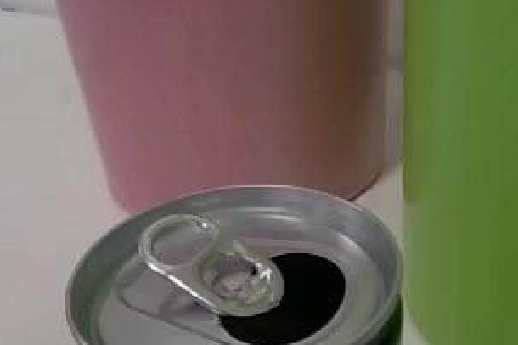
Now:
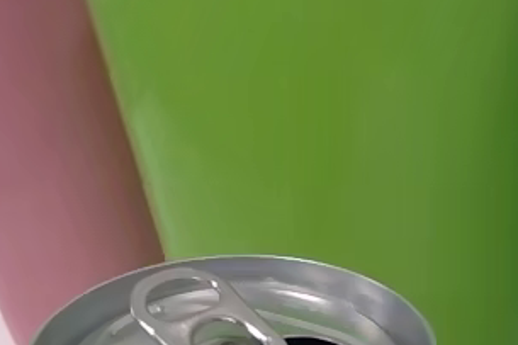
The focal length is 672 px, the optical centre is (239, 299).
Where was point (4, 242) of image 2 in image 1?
[124, 17]
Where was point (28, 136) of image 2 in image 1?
out of view
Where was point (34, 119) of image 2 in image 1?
out of view
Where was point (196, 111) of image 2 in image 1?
out of view
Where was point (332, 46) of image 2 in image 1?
out of view
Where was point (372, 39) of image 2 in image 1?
out of view
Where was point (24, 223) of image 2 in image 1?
out of view
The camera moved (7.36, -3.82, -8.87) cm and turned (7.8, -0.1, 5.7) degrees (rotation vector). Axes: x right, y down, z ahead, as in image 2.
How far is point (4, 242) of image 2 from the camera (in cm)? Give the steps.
Same point in image 1: (124, 17)
Lens distortion: small
With the camera's turn undone = (124, 17) rotated by (-7.8, 0.1, -5.7) degrees = (108, 131)
Disparity in y = 131 − 242 = -111 px
Pixels from centre = 131 − 299 = -168 px
Depth = (focal length × move down − pixels from centre × move ahead) / disparity = (672 × (-3.82) − (-168) × (-8.87)) / (-111) = (-2567.04 − 1490.16) / (-111) = -4057.2 / (-111) = 36.6 cm
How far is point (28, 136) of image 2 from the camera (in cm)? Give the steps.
Same point in image 1: out of view, so can't triangulate
Estimated depth ≈ 32.1 cm
